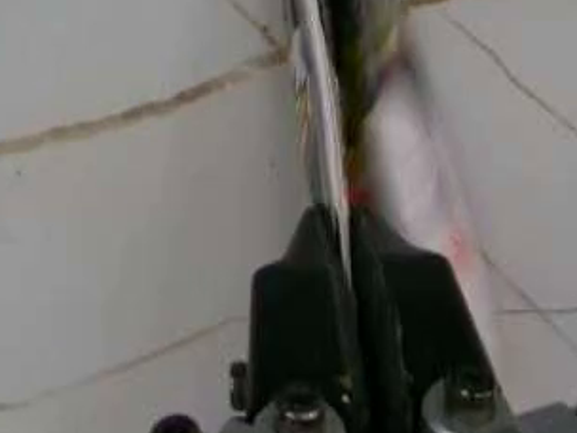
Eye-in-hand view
Q: Work out how far the thin flat wrapper located at (335, 6) is from the camera's viewpoint. Tell me briefly.
A: Close to 16.0 centimetres.
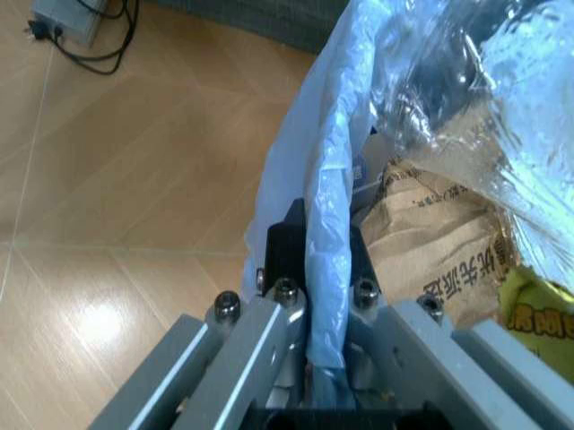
Q: Work out how far pixel (49, 245) is from the camera's viewpoint. Tell me briefly.
A: Close to 69.3 centimetres.
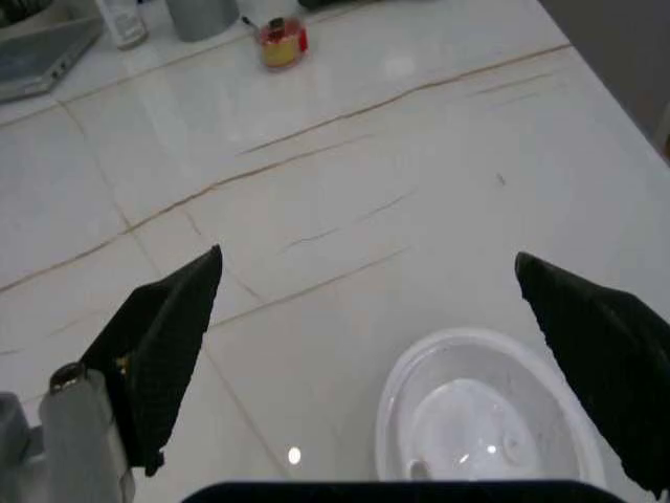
Q: Work out how far the shallow white lid located at (484, 425) is from the camera's viewpoint. Tell me briefly.
A: Close to 17.8 centimetres.
